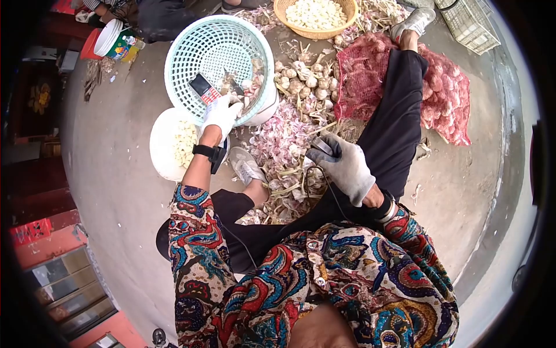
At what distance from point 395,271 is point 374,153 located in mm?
314

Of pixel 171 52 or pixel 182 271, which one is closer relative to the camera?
pixel 182 271

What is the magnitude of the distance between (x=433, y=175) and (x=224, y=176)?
1006 millimetres

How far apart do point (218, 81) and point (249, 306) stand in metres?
0.581

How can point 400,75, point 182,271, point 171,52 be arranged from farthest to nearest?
point 400,75, point 171,52, point 182,271

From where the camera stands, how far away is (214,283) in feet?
0.751

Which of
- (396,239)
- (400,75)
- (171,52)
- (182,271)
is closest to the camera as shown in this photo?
(182,271)

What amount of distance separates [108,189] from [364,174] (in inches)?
71.54

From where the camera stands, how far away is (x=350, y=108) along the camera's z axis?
636mm

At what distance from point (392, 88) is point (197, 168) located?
611 millimetres

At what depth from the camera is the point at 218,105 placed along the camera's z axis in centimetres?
39.4

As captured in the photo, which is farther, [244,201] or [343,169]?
[244,201]

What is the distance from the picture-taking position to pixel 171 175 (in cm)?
62.1

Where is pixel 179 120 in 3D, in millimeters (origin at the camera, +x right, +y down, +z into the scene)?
(-401, -195, 669)

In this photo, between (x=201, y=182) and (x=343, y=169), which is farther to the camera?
(x=201, y=182)

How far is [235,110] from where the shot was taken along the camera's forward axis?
1.391ft

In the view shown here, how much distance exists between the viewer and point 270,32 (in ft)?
2.199

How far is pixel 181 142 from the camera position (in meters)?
0.693

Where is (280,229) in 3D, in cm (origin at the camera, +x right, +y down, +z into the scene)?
(1.9, 16.9, 45.4)

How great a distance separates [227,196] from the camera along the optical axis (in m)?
0.623

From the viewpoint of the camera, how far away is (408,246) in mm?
255

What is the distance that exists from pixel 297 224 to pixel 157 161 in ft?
1.892

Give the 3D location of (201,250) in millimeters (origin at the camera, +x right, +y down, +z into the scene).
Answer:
(-130, 154, 279)
